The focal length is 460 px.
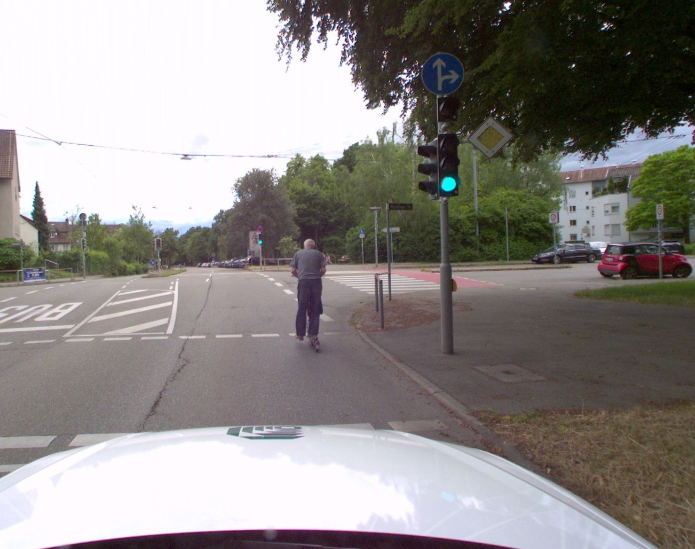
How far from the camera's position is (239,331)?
8843 millimetres

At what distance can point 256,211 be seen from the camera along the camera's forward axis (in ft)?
147

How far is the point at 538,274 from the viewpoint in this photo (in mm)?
24329

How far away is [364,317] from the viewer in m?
10.9

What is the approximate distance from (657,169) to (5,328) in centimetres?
6277

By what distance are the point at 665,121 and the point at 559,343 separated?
7415mm

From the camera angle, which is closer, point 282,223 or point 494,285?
point 494,285

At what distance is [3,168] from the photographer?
3478 centimetres

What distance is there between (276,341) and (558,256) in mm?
31485

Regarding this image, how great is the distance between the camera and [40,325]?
9490 mm

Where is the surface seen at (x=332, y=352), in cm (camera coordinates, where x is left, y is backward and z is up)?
(31, -718, -119)

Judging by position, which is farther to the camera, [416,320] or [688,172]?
[688,172]

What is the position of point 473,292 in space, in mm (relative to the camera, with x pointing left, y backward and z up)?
(-3932, -16316, -553)

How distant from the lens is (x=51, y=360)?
20.4 ft

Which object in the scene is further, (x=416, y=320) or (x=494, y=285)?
(x=494, y=285)

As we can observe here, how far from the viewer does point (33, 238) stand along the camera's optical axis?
6034cm

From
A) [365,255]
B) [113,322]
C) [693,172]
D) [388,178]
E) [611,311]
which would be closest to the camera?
[113,322]

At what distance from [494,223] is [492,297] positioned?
26.7 m

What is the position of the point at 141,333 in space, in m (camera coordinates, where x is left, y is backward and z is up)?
(4.11, -8.45, -1.16)

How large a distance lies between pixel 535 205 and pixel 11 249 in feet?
131

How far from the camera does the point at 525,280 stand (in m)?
21.6

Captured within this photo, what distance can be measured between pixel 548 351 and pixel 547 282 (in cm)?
1388

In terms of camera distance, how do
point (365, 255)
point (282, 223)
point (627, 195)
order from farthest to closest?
point (627, 195)
point (282, 223)
point (365, 255)
